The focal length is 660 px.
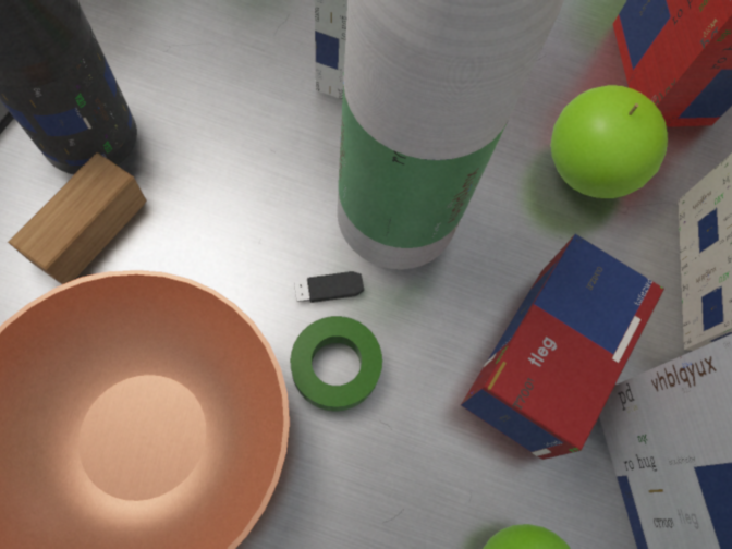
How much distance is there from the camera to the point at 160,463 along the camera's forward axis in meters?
0.41

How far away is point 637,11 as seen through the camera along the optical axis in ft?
1.68

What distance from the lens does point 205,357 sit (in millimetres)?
425

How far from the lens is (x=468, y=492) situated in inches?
16.46

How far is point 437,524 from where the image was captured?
1.347 feet

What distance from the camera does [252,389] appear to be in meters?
0.41

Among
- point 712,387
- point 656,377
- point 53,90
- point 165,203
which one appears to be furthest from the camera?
point 165,203

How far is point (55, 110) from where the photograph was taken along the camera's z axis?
1.319 ft

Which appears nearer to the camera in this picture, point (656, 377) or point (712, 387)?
point (712, 387)

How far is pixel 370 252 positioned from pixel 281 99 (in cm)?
14.8

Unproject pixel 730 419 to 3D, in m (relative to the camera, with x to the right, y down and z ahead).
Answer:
(0.169, 0.068, 0.301)

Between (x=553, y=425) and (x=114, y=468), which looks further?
(x=114, y=468)

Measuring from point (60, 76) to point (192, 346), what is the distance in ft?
0.58

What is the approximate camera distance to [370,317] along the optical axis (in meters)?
0.45

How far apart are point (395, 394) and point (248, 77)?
26.7 cm

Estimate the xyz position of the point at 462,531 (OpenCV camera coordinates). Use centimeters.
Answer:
(6.0, 16.0, 41.0)

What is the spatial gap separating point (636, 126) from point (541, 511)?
0.851 feet
